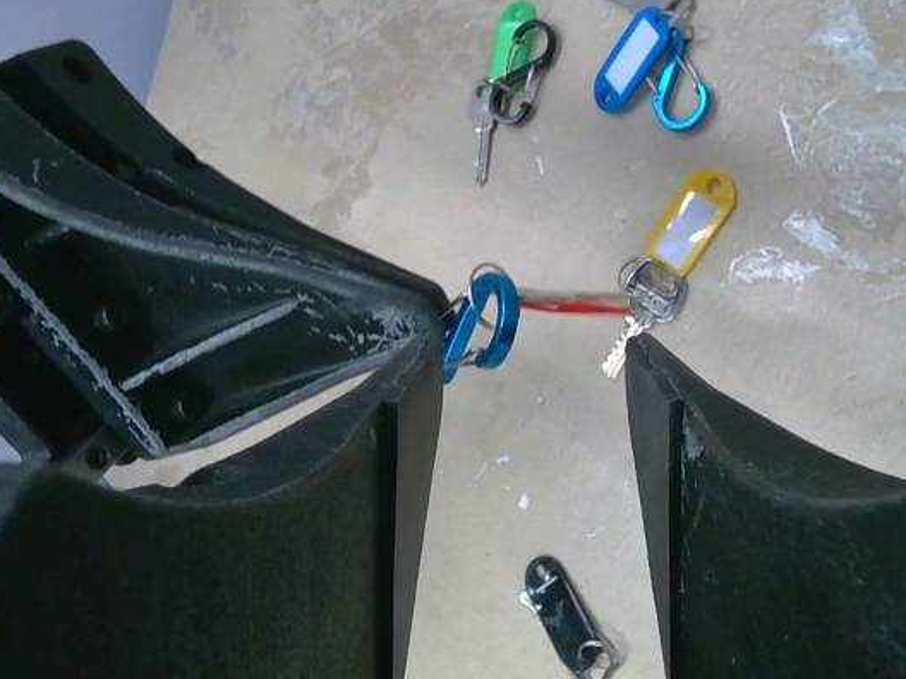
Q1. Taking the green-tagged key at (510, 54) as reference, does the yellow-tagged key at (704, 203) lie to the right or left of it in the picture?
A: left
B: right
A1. B

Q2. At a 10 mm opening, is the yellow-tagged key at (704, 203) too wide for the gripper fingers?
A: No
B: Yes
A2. B

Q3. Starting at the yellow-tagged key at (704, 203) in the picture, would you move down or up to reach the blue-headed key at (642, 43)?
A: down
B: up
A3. B

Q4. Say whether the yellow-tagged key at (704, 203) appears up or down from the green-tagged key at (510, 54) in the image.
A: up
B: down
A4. B

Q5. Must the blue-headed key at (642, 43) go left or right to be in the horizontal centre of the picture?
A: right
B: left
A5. B

